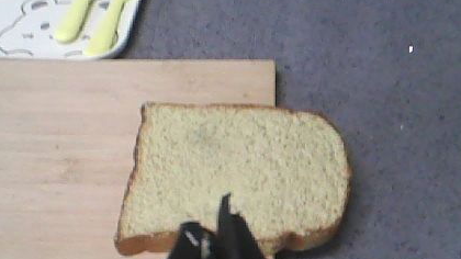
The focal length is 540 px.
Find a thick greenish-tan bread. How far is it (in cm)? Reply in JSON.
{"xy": [235, 171], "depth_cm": 34.6}
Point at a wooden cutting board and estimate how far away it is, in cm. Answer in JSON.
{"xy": [11, 204], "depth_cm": 36.5}
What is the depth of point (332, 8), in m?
0.510
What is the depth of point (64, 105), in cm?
42.5
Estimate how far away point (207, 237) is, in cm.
10.4
